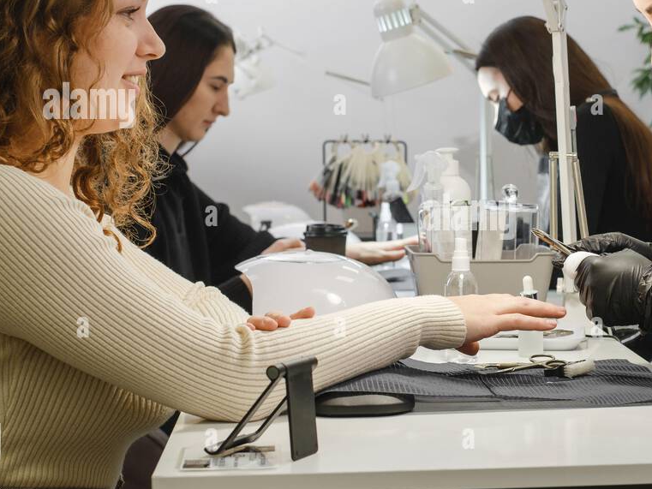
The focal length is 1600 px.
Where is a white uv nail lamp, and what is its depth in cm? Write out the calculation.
Location: (312, 282)
Endpoints: (236, 269), (391, 287)
Span in the image = √((391 − 236)² + (287 − 269)²) = 156 px
Physical span ≈ 16.2 cm
Distance from the camera = focal length × physical span ÷ span in the image = 1600 × 16.2 ÷ 156 = 166.2 cm
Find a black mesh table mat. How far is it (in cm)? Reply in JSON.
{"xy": [520, 385], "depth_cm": 144.9}
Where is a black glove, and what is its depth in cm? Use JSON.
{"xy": [632, 244], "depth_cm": 175.2}
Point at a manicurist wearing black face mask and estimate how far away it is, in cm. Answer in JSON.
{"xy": [601, 134], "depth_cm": 253.5}
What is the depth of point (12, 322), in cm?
126.2
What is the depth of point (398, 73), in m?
3.052
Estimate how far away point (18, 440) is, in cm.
129.8
